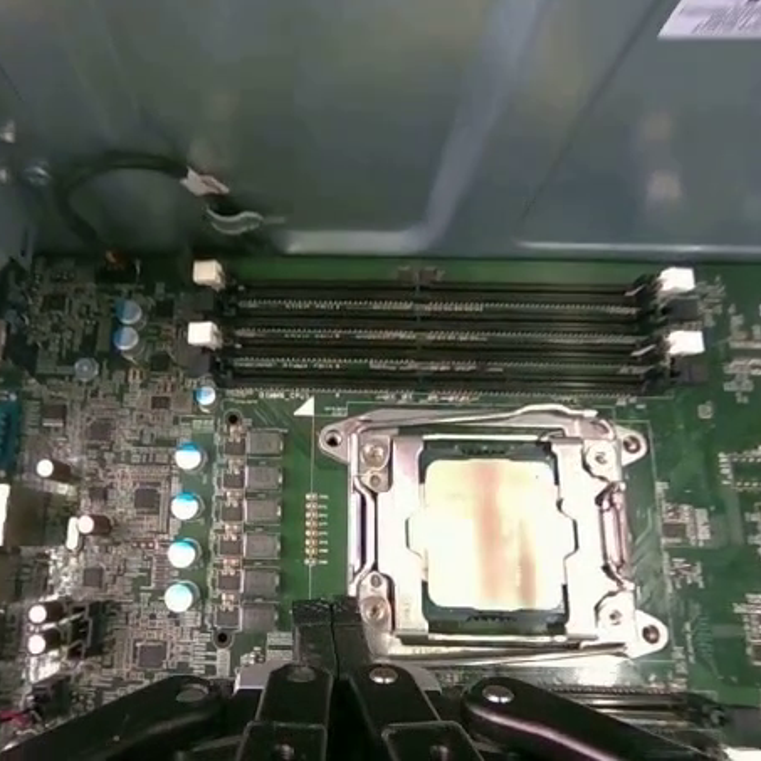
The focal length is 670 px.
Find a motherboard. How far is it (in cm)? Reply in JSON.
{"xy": [553, 467], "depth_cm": 20.3}
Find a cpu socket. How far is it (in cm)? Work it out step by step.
Location: (489, 538)
Opposite edges: (349, 538), (626, 529)
Size in the image = √((626 − 349)² + (538 − 529)²) = 277 px
Real size ≈ 8.3 cm
Distance = focal length × real size / size in the image = 670 × 8.3 / 277 = 20.1 cm
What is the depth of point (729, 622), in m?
0.20
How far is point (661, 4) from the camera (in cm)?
12.3
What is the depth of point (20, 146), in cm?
16.8
